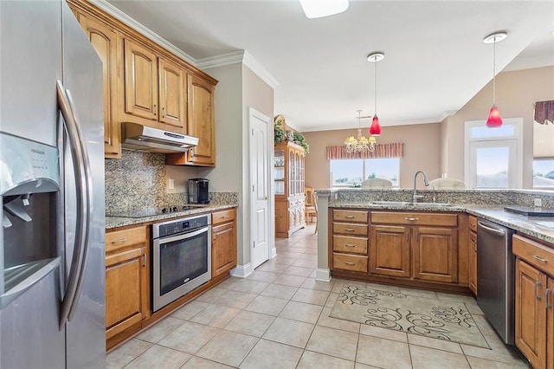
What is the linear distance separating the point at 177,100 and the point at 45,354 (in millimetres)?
2563

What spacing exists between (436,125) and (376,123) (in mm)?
4319

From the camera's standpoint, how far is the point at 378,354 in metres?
1.83

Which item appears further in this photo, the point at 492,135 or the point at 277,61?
the point at 492,135

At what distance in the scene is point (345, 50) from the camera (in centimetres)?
333

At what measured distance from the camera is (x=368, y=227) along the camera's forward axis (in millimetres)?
3039

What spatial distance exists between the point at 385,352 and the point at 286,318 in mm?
809

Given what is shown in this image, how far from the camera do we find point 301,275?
11.0 ft

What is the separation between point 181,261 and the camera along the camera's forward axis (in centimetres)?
246

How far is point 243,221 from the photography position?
336 centimetres

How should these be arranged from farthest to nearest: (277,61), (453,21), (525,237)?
(277,61)
(453,21)
(525,237)

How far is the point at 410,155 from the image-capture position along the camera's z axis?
7.32 metres

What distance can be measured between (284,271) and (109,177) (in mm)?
2268

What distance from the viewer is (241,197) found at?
132 inches

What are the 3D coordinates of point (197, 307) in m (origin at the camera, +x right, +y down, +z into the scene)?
(-0.73, 1.14, 2.52)

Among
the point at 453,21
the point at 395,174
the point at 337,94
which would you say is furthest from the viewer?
the point at 395,174

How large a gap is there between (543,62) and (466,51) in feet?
10.8

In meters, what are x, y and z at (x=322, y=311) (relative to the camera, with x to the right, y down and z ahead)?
(0.41, 1.14, 2.45)

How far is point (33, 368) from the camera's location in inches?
28.8

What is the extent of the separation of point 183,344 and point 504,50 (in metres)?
4.72

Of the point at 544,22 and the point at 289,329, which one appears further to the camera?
the point at 544,22

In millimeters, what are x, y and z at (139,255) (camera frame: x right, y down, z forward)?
(-1039, 534, 2059)

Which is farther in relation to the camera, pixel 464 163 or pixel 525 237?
pixel 464 163
